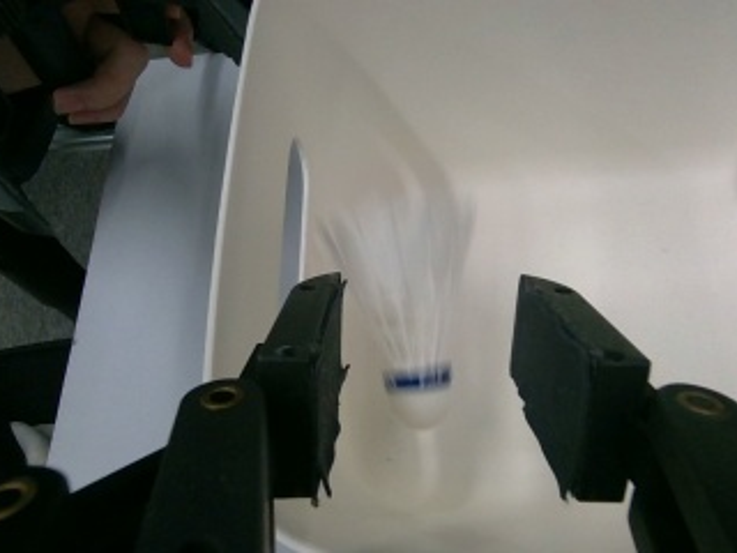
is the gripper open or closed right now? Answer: it's open
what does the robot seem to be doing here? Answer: it looks like it's picking up or dropping a shuttlecock in a white bin.
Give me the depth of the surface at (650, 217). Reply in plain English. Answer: It's about 0.258 m away.
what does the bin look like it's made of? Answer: it looks like it's made of smooth white plastic.
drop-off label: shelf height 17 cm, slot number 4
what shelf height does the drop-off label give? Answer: 17 cm
